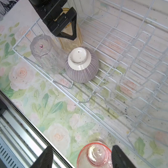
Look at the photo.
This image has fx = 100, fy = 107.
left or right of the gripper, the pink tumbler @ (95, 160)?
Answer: Right.
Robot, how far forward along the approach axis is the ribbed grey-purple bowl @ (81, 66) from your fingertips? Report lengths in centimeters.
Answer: About 23 centimeters.
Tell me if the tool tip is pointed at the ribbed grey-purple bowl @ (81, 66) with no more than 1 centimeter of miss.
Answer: Nope.
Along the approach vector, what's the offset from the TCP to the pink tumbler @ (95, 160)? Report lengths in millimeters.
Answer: About 117 millimeters.
